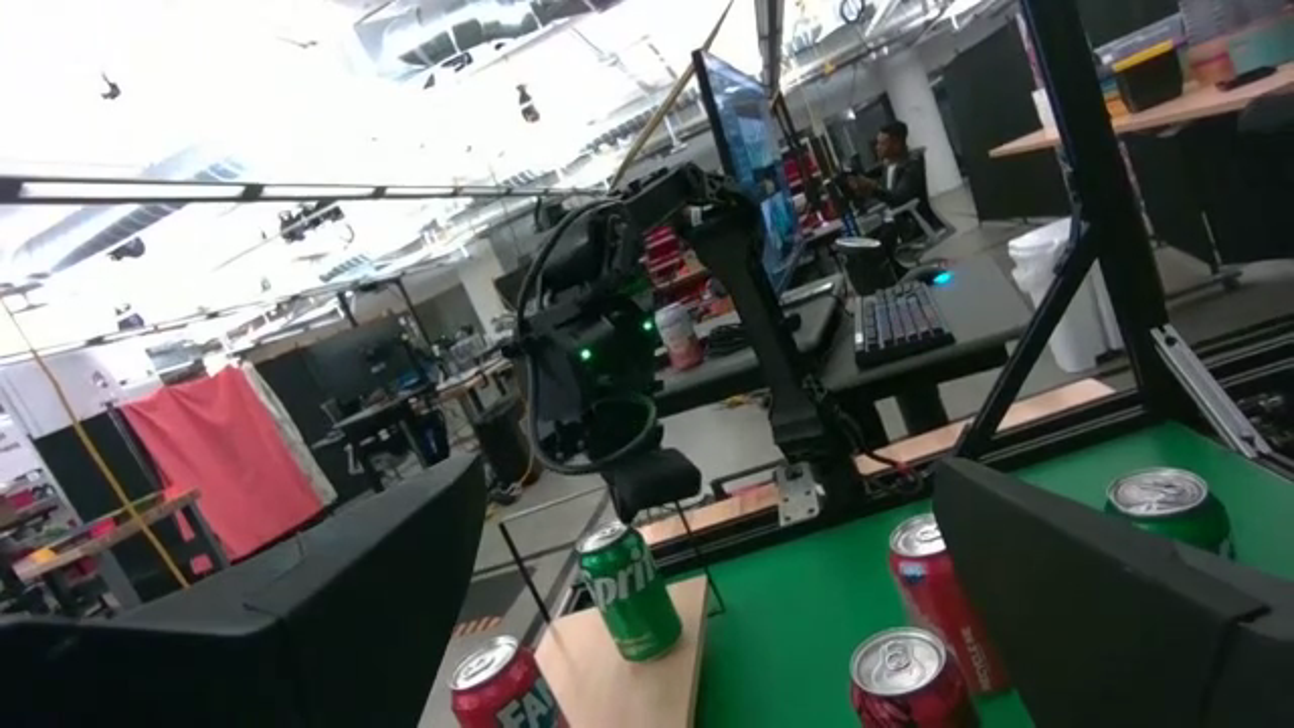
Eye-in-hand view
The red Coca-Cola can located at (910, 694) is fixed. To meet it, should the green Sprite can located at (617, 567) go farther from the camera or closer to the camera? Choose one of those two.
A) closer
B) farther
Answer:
A) closer
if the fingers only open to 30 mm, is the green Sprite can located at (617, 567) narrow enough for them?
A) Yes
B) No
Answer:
B) No
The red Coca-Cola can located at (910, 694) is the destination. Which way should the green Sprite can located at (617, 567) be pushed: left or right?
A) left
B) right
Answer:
B) right
